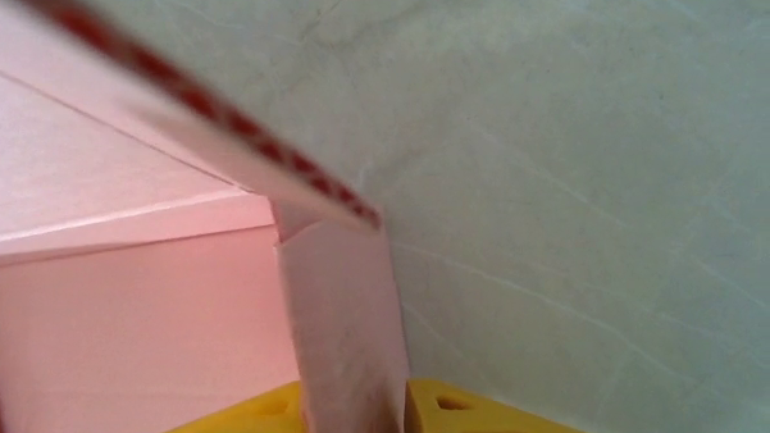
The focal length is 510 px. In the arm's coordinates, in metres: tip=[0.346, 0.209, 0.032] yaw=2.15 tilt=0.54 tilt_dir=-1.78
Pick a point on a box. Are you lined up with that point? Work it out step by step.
Box: at (159, 267)
Going straight down, the gripper lands at: (362, 407)
Error right in the picture ~ -0.061 m
Error up in the picture ~ 0.021 m
Picture right, in the arm's axes = (cos(yaw), sin(yaw)) = (cos(2.15), sin(2.15)) = (-0.547, 0.837)
Picture up, in the arm's axes = (-sin(yaw), cos(yaw)) = (-0.837, -0.547)
Move = error right * picture right + error up * picture up = -0.061 * (-0.547, 0.837) + 0.021 * (-0.837, -0.547) = (0.016, -0.063) m
New position = tip + move = (0.346, 0.209) + (0.016, -0.063) = (0.362, 0.146) m
Length of the move = sqrt(0.016**2 + (-0.063)**2) = 0.065 m
Lined up (within 0.02 m)? 0.065 >= 0.02, so no
